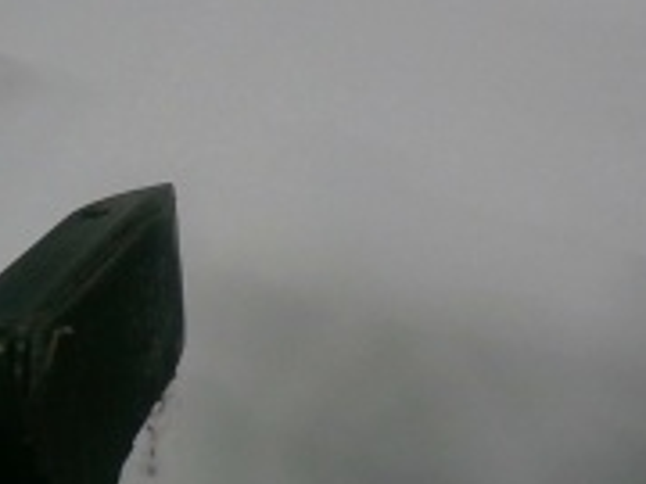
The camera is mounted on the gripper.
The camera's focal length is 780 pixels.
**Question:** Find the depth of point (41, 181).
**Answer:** 0.166 m from the camera.

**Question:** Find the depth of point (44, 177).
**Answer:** 0.166 m from the camera.

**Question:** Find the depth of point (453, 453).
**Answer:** 0.121 m from the camera.

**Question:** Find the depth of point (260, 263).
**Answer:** 0.146 m from the camera.

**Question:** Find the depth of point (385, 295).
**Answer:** 0.139 m from the camera.

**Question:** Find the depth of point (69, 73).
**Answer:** 0.186 m from the camera.

